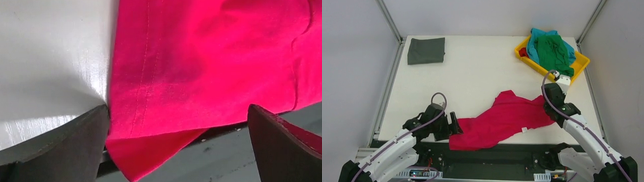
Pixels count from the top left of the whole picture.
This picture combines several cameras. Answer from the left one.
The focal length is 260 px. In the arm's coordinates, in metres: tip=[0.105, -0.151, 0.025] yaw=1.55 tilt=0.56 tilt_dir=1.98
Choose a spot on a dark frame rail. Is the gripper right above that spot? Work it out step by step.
Dark frame rail: at (231, 181)
Going straight down, the gripper lands at: (167, 100)
Error right in the image ≈ 0.078 m
Error up in the image ≈ -0.161 m
Image right, in the arm's axes = (cos(yaw), sin(yaw)) = (cos(1.55), sin(1.55)) = (0.021, 1.000)
Image up, in the arm's axes = (-sin(yaw), cos(yaw)) = (-1.000, 0.021)
Move = error right × image right + error up × image up = 0.078 × (0.021, 1.000) + (-0.161) × (-1.000, 0.021) = (0.163, 0.075) m
Target = tip + move = (0.105, -0.151) + (0.163, 0.075) = (0.268, -0.076) m
Distance to move = √(0.163² + 0.075²) = 0.179 m
Lined up (within 0.02 m)? 0.179 ≥ 0.02, so no
